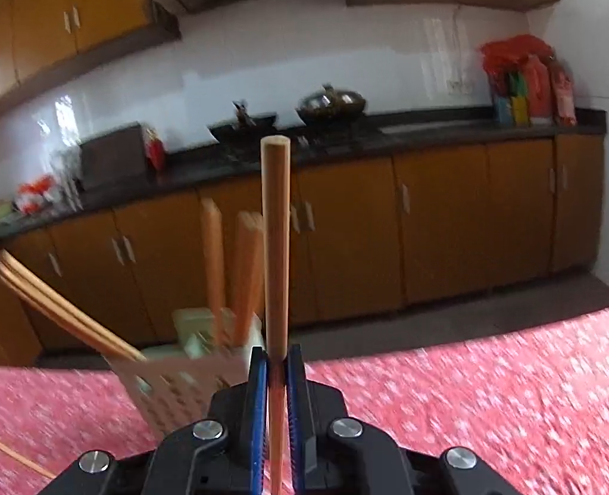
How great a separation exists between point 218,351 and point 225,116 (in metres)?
1.789

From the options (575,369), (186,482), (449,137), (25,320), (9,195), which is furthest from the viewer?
(9,195)

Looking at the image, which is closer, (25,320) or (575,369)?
(575,369)

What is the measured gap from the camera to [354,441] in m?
0.068

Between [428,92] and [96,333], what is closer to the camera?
[96,333]

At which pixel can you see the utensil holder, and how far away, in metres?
(183, 385), 0.287 metres

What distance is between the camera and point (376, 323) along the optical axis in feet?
5.384

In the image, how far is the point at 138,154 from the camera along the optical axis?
5.992 feet

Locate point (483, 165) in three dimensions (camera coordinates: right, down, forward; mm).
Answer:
(751, -347, 1384)

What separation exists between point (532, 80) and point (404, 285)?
1.233 m

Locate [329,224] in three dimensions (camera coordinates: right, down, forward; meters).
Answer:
(0.100, -0.092, 1.461)

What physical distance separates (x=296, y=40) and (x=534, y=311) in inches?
70.08

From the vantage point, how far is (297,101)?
183.1cm

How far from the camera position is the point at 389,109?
1.858 metres

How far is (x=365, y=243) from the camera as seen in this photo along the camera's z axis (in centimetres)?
149.5

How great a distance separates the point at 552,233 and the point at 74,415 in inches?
74.75

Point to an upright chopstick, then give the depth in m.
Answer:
(275,260), 0.096 m

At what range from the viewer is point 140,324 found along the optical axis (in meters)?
1.594

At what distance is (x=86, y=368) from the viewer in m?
1.564
